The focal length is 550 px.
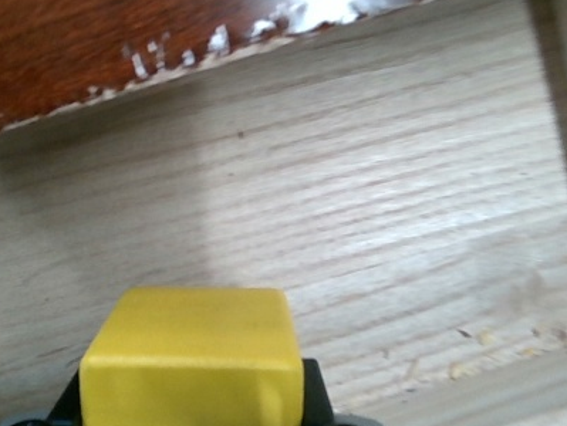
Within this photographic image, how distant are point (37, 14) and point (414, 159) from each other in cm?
15.0

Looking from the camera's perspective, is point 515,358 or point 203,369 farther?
point 515,358

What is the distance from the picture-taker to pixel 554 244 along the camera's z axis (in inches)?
9.15

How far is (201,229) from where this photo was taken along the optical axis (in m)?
0.216

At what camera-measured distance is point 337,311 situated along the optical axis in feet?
0.740

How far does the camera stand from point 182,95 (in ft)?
0.684

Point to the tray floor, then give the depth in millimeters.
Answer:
[252,227], 218 millimeters

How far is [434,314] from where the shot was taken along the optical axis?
0.230 meters

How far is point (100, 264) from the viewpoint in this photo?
21.3 cm

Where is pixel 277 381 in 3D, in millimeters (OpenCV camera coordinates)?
(-1, 37, 122)

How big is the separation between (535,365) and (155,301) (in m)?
0.162

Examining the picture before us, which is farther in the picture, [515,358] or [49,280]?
[515,358]

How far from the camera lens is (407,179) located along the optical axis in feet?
0.730

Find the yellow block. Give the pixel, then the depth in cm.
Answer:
(188,406), 12.2 cm

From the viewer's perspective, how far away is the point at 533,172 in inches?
8.97

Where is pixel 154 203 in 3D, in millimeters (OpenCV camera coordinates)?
(-51, -4, 212)

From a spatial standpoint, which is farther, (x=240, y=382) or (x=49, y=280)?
(x=49, y=280)

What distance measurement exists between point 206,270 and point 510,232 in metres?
0.124

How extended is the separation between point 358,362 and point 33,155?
0.153 metres
